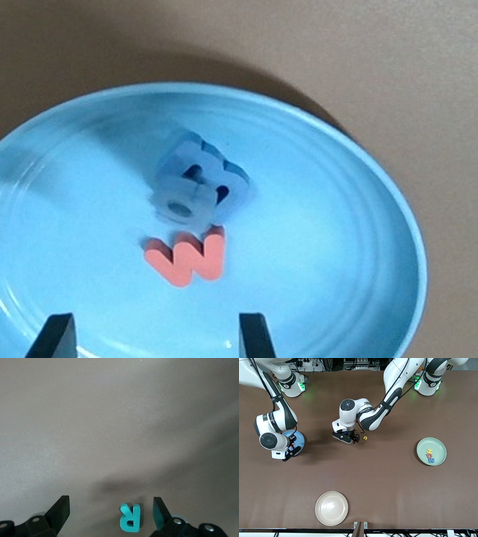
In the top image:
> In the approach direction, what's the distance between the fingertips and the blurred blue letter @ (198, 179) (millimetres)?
54 mm.
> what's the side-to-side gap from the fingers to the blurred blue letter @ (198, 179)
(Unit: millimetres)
14 mm to the right.
